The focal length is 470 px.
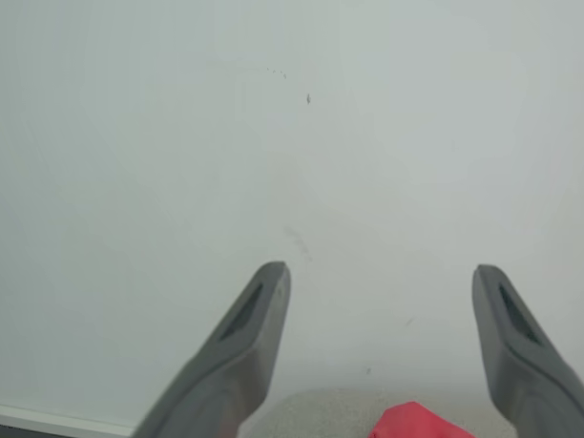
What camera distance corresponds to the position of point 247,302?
0.097 metres

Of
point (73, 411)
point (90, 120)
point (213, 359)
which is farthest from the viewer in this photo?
point (73, 411)

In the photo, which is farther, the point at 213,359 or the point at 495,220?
the point at 495,220

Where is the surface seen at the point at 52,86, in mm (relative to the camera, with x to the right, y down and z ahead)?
(-232, -129, 513)

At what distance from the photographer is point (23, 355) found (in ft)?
2.238

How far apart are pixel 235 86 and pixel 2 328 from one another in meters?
0.454

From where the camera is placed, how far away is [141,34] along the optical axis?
0.479 meters

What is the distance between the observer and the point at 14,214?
0.584 meters

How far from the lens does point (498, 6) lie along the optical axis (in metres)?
0.414

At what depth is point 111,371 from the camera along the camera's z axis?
2.228ft

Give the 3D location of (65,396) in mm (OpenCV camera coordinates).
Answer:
(-321, 254, 711)

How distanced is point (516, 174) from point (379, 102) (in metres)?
0.169

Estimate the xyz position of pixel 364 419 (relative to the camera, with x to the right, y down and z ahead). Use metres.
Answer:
(0.066, 0.196, 0.437)

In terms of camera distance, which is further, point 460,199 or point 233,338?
point 460,199

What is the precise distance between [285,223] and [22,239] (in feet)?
1.001

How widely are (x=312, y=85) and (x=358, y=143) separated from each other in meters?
0.073

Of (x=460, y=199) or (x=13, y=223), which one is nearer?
(x=460, y=199)

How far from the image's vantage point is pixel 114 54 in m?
0.491

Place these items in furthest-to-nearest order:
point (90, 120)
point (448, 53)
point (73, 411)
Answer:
1. point (73, 411)
2. point (90, 120)
3. point (448, 53)

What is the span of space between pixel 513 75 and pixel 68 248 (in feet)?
1.739

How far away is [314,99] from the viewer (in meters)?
0.479

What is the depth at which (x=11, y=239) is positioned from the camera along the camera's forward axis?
600 mm

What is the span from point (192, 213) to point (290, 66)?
19.8 centimetres
